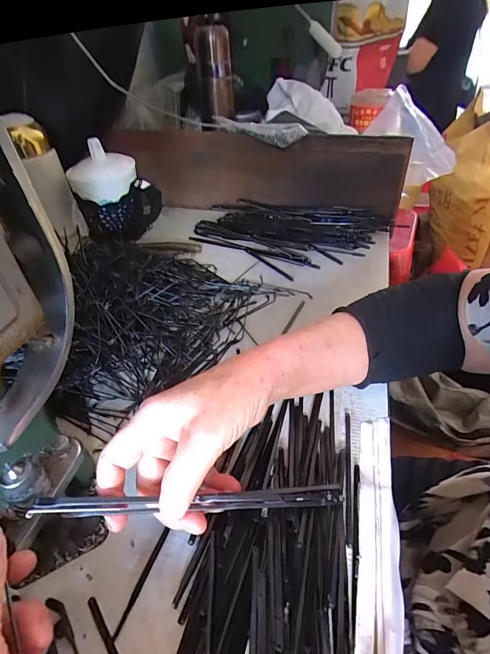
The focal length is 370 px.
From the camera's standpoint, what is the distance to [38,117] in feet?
1.722

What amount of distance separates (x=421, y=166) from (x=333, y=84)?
614 millimetres

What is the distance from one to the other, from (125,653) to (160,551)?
50mm

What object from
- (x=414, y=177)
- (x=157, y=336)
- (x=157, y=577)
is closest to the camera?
(x=157, y=577)

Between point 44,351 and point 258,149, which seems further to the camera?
point 258,149

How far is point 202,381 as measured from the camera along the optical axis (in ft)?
0.773

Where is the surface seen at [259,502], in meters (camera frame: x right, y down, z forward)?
(0.009, 0.111, 0.231)

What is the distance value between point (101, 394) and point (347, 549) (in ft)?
0.745

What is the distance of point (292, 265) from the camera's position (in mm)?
473

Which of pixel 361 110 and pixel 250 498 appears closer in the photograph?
pixel 250 498

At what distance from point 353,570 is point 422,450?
1.461ft

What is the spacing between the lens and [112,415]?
1.032 ft

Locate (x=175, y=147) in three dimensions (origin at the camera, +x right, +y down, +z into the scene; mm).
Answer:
(-109, -281, 575)

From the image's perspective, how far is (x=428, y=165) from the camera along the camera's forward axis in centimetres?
57.0

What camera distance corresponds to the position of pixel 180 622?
206mm

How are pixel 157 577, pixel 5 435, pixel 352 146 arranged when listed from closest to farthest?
pixel 5 435, pixel 157 577, pixel 352 146

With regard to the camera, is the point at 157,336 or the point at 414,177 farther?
the point at 414,177

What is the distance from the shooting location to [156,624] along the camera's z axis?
0.678ft

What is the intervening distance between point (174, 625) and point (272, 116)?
31.10 inches

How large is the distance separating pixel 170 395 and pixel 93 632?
0.136 meters

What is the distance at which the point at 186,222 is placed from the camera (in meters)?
0.576

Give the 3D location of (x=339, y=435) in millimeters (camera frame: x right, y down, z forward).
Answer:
(75, 86, 291)

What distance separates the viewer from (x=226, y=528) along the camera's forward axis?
0.763ft
